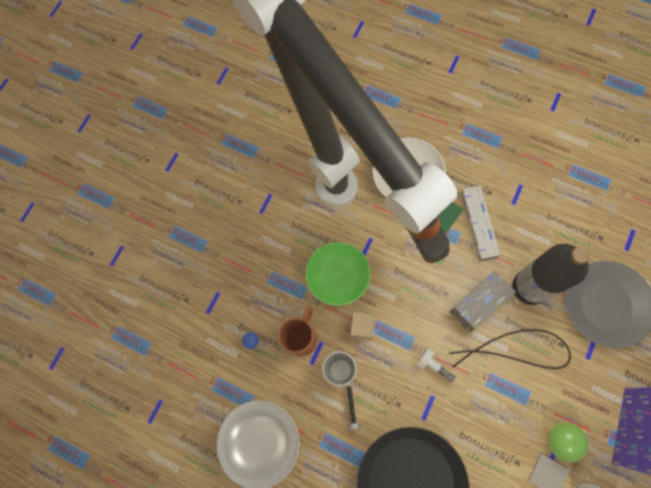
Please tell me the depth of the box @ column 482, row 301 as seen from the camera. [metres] 1.22
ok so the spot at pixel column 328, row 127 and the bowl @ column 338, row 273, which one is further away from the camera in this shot bowl @ column 338, row 273
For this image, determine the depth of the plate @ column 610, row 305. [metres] 1.27
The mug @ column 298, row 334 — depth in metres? 1.30
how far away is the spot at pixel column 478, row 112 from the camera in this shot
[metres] 1.43
